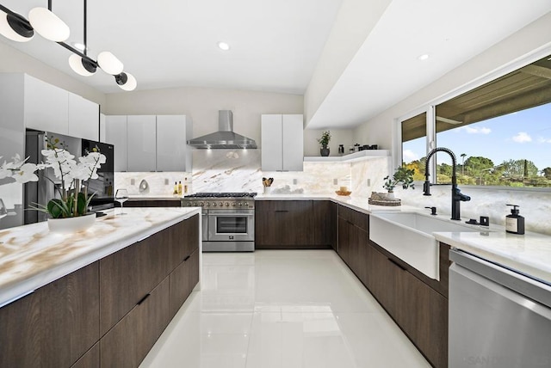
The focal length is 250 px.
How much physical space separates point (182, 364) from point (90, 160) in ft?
4.44

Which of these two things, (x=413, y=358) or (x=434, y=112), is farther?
(x=434, y=112)

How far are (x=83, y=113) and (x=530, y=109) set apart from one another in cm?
443

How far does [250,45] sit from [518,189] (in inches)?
117

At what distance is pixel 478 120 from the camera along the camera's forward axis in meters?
2.07

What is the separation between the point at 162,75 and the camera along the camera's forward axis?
13.6ft

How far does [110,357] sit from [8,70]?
3671mm

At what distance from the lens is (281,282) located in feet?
9.19

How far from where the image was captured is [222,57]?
3498 millimetres

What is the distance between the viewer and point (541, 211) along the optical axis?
4.88 feet

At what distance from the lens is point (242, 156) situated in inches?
184

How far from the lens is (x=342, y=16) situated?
225cm

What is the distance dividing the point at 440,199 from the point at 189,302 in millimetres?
2557

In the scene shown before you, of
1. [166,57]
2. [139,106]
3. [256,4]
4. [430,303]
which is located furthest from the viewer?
[139,106]

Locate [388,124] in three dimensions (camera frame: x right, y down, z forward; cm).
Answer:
(155, -82, 345)

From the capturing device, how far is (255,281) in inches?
111

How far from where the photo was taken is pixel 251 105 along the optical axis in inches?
186

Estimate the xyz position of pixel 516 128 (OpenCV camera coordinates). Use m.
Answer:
(1.65, -0.38, 1.72)

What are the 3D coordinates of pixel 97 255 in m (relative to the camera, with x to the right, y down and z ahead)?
(-0.77, 0.31, 1.09)

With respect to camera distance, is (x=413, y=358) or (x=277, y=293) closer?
(x=413, y=358)

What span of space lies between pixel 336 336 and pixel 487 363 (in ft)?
3.41

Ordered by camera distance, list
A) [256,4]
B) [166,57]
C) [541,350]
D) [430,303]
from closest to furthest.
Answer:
[541,350], [430,303], [256,4], [166,57]
